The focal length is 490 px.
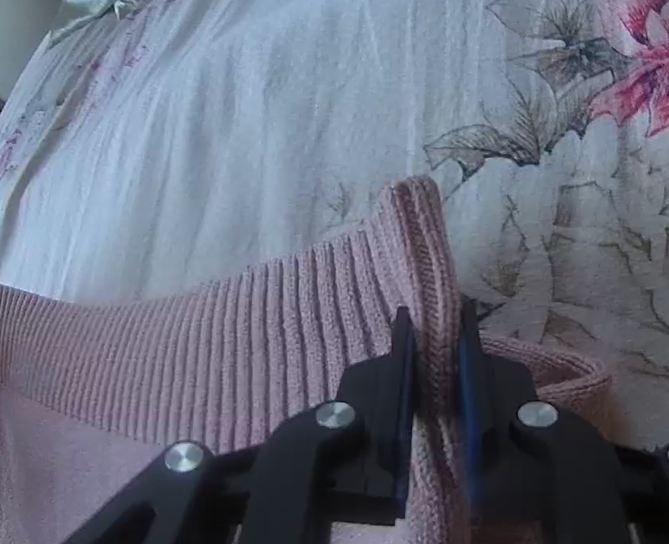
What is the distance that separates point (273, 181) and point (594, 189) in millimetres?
160

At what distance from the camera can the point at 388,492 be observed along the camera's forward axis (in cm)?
7.1

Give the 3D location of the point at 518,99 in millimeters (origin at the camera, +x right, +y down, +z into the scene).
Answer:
(78, -73, 188)

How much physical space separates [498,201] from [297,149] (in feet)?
0.381

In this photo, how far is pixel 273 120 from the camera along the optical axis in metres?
0.269

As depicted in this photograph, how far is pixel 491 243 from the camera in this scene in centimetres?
17.7

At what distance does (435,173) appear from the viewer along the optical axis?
20.1 cm

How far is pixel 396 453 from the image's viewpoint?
0.259 feet

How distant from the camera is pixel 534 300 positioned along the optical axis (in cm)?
16.2

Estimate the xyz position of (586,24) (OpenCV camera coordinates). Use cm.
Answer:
(11.2, -11.3, 18.0)

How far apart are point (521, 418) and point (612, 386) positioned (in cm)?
8.4

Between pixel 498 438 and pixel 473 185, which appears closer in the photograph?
pixel 498 438

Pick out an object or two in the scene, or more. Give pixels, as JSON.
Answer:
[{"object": "sweater", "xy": [179, 358]}]

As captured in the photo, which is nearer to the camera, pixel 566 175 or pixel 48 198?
pixel 566 175

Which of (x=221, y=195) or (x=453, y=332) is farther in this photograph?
(x=221, y=195)

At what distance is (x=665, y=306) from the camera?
5.22 inches

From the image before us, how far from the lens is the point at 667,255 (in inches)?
5.36
